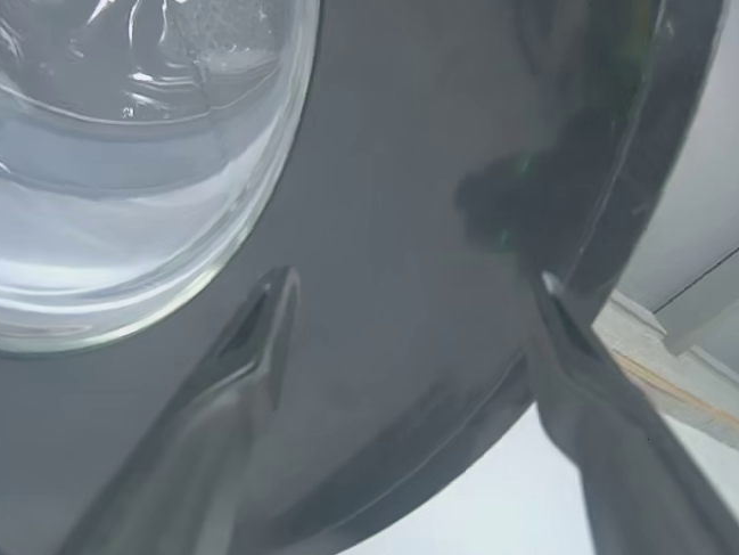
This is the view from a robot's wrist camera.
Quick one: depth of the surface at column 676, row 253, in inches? Approx. 68.2in
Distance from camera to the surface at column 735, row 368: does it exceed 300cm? No
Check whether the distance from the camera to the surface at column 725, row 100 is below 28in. No
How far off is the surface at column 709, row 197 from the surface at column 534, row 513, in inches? Approx. 44.8in
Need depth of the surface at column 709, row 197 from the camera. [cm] Approx. 159.2cm
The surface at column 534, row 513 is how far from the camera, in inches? Approx. 41.1in
